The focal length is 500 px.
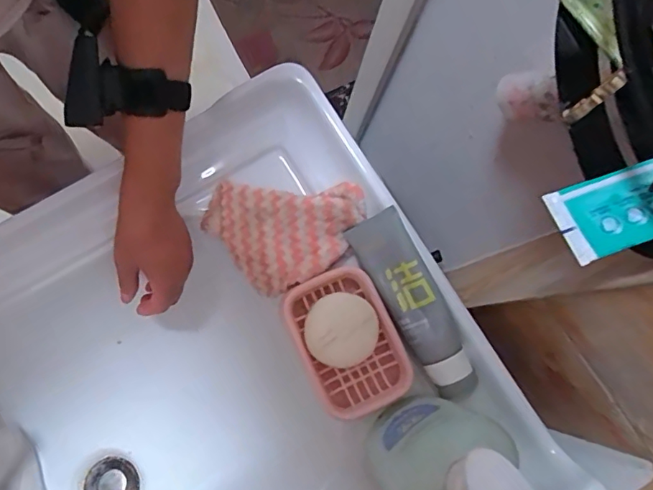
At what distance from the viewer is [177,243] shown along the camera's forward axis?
0.46 meters

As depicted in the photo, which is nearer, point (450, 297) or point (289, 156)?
point (450, 297)

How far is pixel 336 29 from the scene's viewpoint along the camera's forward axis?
134.7cm

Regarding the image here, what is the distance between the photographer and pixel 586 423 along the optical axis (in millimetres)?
495

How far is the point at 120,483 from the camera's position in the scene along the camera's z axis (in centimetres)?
55.3

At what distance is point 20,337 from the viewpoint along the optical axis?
548 millimetres

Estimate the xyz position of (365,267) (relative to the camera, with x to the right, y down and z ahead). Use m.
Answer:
(0.033, 0.020, 0.465)

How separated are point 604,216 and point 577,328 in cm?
15.0

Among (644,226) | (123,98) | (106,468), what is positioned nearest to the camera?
(644,226)

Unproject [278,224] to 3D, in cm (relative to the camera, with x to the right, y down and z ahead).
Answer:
(-4.9, -2.1, 47.5)

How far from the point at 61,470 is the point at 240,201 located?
36.0 cm

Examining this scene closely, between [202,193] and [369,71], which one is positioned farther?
[369,71]

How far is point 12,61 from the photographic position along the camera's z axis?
57.6 cm

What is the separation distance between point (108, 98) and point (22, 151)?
0.35 metres

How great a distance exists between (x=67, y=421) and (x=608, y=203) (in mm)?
560

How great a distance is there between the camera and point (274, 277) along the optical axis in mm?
478

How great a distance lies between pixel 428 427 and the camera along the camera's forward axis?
385 millimetres

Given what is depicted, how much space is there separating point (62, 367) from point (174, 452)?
163mm

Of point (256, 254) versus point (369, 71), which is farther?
point (369, 71)

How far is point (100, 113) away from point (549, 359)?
0.46 metres

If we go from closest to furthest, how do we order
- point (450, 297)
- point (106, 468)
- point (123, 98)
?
point (123, 98)
point (450, 297)
point (106, 468)

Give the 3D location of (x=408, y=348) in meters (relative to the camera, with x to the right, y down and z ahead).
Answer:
(0.069, 0.090, 0.450)

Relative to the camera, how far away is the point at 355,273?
1.503 ft
